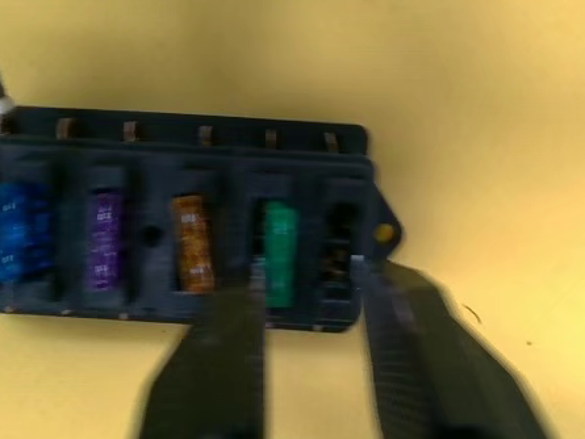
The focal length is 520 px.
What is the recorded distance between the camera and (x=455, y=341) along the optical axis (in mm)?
73

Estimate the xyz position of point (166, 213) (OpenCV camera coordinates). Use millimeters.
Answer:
(-28, -1, 113)

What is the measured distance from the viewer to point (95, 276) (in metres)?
0.110

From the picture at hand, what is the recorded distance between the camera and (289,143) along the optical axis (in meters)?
0.124

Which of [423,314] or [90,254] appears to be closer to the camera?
[423,314]

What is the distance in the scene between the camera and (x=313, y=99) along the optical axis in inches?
5.19

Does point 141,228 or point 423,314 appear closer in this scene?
point 423,314

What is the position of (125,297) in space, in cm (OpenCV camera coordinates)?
(-3.8, 1.8, 11.4)

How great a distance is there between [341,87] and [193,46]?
38 millimetres

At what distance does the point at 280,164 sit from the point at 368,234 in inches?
0.97

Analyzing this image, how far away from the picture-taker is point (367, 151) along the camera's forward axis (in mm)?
126

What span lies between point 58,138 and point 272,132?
49 mm

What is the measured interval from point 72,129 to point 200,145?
0.110 feet

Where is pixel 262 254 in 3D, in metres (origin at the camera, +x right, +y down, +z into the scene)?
(-0.007, 0.008, 0.114)

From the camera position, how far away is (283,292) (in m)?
0.114

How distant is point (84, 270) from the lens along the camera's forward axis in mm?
113

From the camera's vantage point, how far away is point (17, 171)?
109mm

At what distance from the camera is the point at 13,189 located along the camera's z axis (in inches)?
4.22

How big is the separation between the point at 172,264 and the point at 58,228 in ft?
0.088
